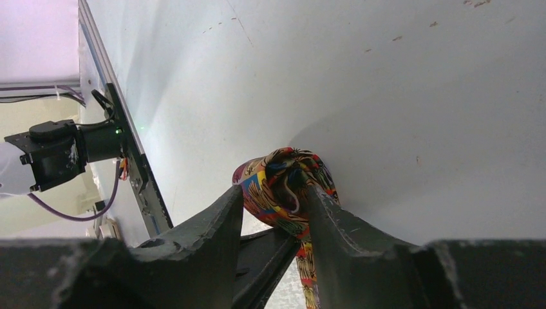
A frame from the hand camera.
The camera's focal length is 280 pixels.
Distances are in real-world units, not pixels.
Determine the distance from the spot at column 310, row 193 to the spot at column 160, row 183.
34.7 centimetres
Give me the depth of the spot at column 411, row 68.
12.3 centimetres
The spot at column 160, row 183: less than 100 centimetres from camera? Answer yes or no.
yes
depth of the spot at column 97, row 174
83.3 centimetres
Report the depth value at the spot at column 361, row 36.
13.7 centimetres
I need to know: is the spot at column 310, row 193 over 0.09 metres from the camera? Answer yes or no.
yes
